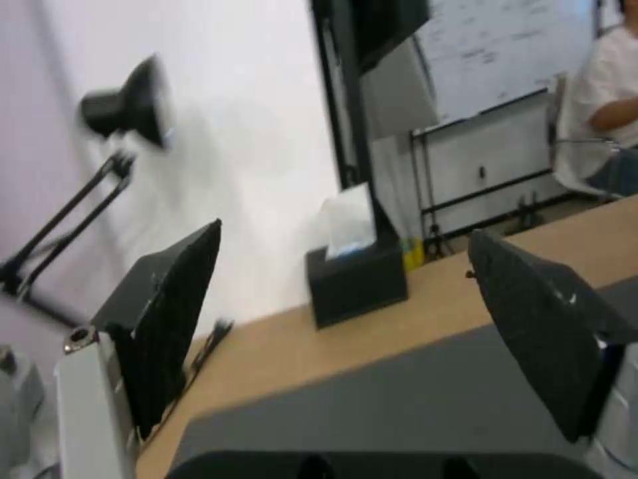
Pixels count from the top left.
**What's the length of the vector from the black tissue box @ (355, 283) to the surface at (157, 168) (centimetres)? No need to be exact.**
about 48 cm

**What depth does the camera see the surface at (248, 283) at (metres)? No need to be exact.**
about 0.78 m

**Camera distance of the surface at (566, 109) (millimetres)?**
about 1918 mm

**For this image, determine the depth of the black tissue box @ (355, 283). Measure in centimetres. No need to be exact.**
about 66 cm

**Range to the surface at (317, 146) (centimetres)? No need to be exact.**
about 73 cm

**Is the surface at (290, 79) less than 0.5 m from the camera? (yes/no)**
no

